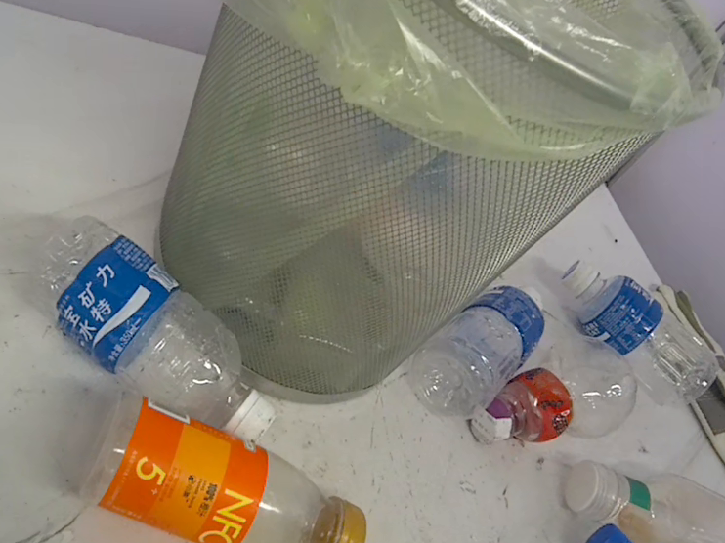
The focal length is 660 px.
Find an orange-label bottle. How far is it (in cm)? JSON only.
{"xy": [193, 475], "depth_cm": 33.6}
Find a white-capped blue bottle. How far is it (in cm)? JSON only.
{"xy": [623, 316], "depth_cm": 63.3}
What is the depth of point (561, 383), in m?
0.520
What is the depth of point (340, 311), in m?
0.386
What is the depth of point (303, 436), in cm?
45.3
